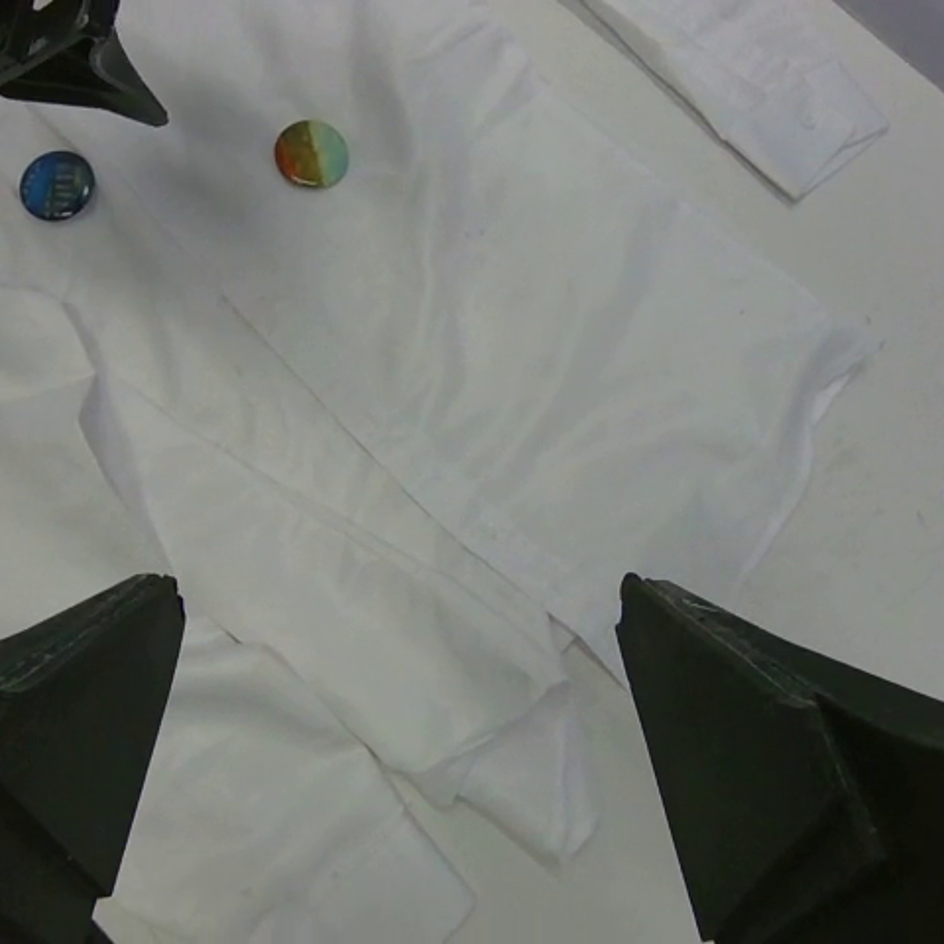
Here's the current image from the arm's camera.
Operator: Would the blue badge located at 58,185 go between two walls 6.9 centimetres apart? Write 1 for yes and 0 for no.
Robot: 1
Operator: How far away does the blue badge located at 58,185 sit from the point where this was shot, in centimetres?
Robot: 43.2 centimetres from the camera.
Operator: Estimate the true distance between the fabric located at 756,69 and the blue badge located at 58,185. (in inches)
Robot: It's about 17.1 inches.
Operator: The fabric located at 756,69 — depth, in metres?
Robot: Maybe 0.489 metres.
